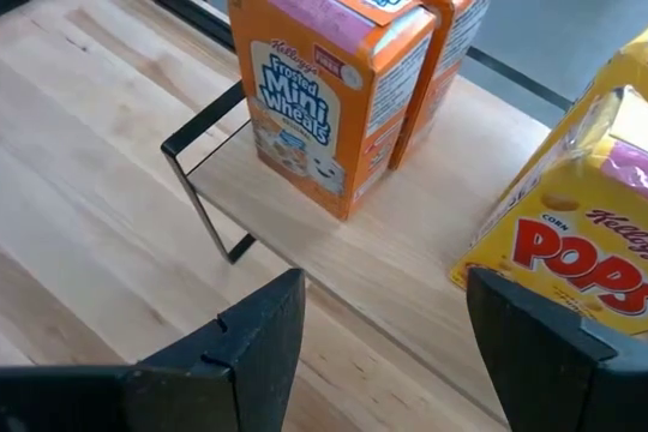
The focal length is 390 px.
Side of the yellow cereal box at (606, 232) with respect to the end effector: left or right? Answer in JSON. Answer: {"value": "right"}
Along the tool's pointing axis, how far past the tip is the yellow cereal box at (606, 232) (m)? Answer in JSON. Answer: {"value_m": 0.028}
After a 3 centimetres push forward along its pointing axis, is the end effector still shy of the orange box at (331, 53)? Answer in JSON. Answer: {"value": true}
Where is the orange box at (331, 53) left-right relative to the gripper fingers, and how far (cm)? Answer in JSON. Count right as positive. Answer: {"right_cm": -1.9}
